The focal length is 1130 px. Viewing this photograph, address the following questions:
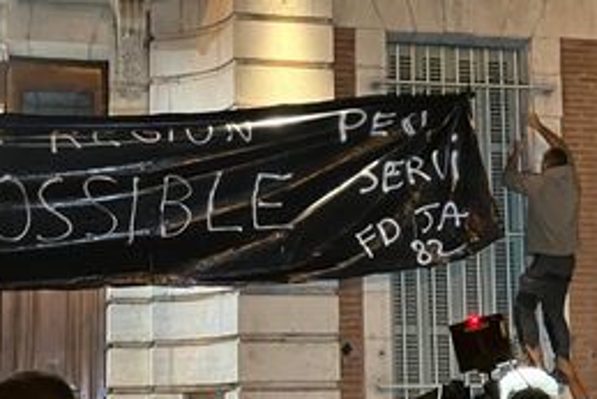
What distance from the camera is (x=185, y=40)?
972 cm

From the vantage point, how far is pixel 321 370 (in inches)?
350

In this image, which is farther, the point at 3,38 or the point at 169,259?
the point at 3,38

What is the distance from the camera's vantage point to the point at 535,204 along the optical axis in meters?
9.22

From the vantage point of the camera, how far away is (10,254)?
7.52 m

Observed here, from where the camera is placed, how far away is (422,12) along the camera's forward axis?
10.0m

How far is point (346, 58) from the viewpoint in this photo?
984 centimetres

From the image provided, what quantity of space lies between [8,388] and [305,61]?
6851 millimetres

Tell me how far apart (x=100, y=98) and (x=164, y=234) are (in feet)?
9.15

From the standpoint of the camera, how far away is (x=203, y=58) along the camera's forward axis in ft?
31.4

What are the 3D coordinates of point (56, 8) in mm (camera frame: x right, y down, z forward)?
(-2086, -1644, 9847)

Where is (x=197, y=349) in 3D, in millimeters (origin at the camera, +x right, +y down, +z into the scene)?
(-824, 1218, 9143)

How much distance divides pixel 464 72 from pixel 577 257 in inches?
75.9

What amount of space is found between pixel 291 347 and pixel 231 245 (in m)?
1.40

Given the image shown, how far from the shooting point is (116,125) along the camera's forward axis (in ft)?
26.0

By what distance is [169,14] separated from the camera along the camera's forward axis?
979 cm

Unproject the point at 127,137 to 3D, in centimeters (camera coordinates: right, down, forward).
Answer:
(-119, -43, 790)

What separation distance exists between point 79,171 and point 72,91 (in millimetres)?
2578

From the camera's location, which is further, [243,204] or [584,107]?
[584,107]

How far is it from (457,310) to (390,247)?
6.99 ft

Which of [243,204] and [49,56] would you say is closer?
[243,204]
